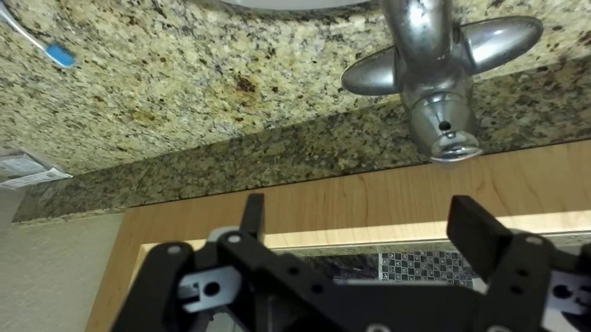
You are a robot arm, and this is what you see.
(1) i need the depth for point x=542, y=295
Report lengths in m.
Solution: 0.084 m
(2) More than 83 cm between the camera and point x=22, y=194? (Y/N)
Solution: N
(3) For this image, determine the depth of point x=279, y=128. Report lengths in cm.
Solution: 39.7 cm
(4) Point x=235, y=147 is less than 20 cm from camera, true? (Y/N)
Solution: N
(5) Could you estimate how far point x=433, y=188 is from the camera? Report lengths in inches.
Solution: 11.0 in
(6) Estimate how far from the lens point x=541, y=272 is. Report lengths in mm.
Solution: 93 mm
